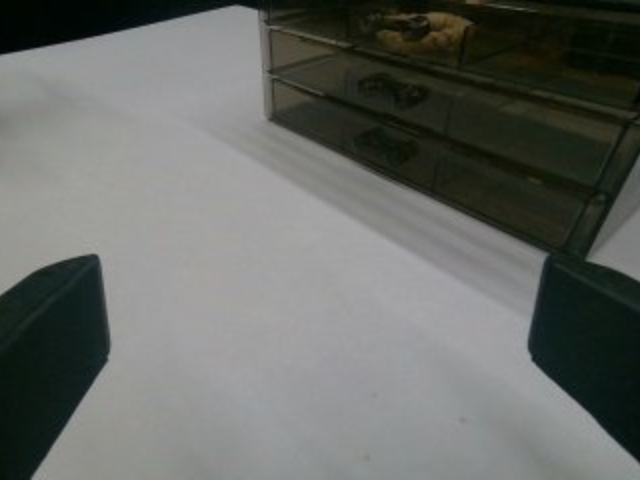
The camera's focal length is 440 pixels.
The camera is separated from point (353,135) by 11 in.
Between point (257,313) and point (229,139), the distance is 7 in.
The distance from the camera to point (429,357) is 7 in.
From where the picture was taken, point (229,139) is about 12 in away.
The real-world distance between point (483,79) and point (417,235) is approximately 3 in.
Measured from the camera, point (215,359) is 6 in away.
